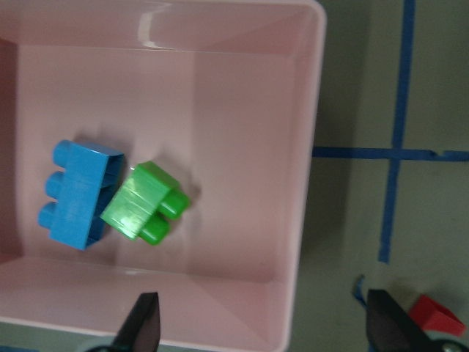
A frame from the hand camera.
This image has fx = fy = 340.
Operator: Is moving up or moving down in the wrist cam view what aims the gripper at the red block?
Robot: down
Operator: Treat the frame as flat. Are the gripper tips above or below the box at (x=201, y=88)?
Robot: below
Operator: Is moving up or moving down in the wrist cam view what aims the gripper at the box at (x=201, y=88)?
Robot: up
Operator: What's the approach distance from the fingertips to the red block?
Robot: approximately 13.3 centimeters
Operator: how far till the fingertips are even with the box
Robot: approximately 17.7 centimeters
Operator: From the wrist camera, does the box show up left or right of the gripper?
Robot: left
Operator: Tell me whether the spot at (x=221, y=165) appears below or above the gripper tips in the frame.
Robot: above
